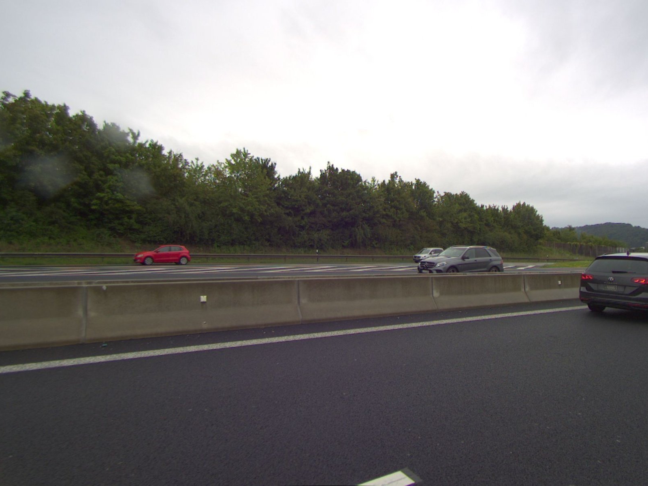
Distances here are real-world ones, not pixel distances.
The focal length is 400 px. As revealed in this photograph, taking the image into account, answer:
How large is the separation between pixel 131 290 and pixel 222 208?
3622 cm

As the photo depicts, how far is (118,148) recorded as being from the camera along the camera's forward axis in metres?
36.5

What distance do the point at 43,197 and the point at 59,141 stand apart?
4.79 meters

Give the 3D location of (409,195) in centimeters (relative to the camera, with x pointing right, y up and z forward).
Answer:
(1289, 687, 6009)

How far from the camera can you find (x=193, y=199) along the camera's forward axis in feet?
127

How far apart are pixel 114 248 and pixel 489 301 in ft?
105

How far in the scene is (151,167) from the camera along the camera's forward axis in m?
38.2

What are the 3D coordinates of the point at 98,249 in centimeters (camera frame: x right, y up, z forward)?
(-1835, -54, 3282)

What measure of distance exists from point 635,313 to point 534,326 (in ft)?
11.4

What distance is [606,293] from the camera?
8.31 meters

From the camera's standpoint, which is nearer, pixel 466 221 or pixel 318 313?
pixel 318 313

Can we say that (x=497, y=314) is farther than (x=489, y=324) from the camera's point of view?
Yes

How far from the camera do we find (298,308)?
7.64 meters

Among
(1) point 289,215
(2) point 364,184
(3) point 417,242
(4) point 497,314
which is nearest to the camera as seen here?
(4) point 497,314

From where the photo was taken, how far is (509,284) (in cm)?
1090

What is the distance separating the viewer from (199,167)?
42528mm

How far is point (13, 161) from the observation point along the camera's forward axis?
1198 inches

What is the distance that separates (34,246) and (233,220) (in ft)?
53.7

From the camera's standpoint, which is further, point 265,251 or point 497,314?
point 265,251

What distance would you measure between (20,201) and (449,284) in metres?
35.2

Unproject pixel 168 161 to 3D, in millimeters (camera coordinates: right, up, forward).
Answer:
(-16212, 8217, 42096)

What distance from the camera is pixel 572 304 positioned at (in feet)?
31.3

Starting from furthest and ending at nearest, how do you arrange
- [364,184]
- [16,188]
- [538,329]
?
[364,184] > [16,188] > [538,329]
